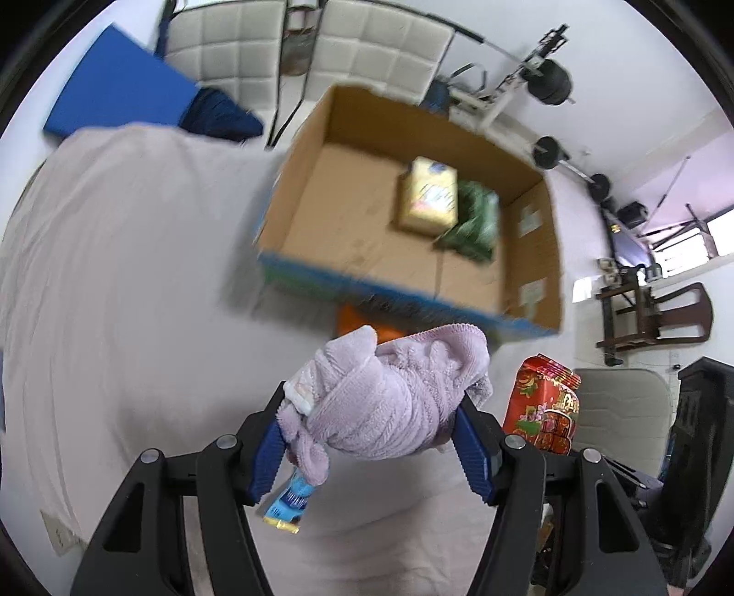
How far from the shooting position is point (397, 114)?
30.6 centimetres

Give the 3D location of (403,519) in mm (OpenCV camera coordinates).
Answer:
(46, 272, 288)

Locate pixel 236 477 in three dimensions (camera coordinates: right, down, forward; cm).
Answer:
(-3.6, 4.6, 6.1)

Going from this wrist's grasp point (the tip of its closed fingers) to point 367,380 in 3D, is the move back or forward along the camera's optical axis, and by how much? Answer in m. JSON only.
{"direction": "back", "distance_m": 0.038}

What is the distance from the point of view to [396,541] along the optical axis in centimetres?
27.8

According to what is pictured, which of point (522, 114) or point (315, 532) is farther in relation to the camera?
point (522, 114)

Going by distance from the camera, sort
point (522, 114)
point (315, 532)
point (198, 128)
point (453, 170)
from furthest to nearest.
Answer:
point (522, 114)
point (198, 128)
point (453, 170)
point (315, 532)

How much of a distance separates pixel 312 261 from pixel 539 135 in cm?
234.3

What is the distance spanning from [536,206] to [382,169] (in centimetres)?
24.2

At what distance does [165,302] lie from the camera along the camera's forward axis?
0.886 feet

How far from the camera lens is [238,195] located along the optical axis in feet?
1.046

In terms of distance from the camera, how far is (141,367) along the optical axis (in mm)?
246

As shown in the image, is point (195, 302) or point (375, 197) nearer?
point (195, 302)

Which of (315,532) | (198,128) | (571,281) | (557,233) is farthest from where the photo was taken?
(198,128)

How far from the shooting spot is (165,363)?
0.257 meters

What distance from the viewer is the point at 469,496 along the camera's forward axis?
0.314 meters

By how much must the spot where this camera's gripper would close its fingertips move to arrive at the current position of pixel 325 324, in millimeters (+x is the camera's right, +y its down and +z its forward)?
(-48, -17, 189)

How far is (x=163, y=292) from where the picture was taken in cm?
27.1

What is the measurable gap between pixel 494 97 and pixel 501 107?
128 mm

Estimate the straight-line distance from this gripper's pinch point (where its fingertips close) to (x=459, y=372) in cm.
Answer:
4.5

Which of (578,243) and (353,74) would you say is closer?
(353,74)

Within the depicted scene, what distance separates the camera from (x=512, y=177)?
0.359 metres

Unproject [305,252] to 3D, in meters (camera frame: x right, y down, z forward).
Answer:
(-0.073, -0.067, 0.327)

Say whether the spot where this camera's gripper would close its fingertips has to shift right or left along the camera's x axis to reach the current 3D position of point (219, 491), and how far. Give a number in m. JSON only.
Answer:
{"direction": "left", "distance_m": 0.036}

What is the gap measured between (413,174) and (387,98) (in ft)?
0.368

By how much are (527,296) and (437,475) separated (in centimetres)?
26.8

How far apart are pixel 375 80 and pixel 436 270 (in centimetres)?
75.2
